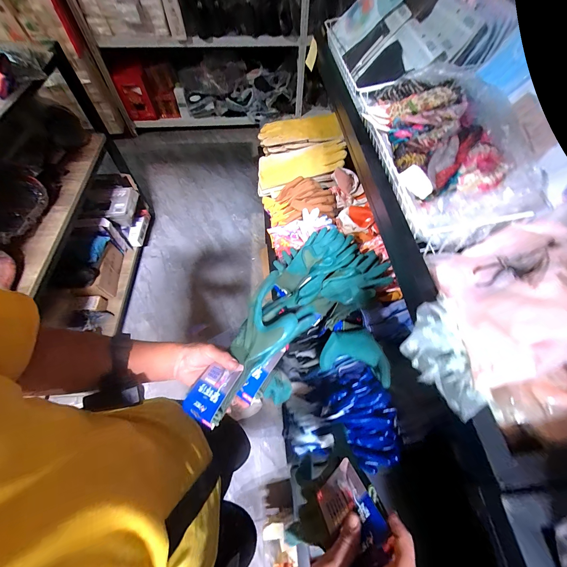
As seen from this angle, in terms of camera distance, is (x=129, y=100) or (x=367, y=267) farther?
(x=129, y=100)

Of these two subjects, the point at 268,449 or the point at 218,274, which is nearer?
the point at 268,449

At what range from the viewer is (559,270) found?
0.296 metres

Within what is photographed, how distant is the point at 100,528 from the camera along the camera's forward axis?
22.4cm

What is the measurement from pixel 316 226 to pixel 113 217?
4.149 ft

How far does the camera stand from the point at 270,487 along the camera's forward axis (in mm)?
1134

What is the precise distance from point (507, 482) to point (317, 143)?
105.2cm

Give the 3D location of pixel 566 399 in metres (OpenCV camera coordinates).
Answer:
(0.312, 0.127, 0.289)

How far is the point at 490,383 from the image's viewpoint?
0.987 ft

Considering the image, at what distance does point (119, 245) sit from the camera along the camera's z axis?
1.522 meters

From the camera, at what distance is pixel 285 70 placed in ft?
7.128

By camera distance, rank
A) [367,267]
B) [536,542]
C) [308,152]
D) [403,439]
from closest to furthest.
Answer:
1. [536,542]
2. [403,439]
3. [367,267]
4. [308,152]

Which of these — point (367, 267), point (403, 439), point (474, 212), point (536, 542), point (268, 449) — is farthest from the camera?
point (268, 449)

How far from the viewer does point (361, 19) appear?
2.364 ft

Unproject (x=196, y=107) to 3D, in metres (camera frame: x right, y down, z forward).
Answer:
(-0.774, -1.563, 2.332)

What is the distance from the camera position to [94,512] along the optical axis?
22.6 cm

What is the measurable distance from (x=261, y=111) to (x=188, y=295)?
1.766 meters

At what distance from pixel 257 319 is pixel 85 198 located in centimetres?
155.4

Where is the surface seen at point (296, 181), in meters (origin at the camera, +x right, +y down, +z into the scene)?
(0.049, -0.376, 0.969)

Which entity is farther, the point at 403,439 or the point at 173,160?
the point at 173,160

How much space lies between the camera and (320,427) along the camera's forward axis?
22.70 inches

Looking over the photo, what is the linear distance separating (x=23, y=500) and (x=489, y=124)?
725 mm

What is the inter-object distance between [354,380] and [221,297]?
114.0cm
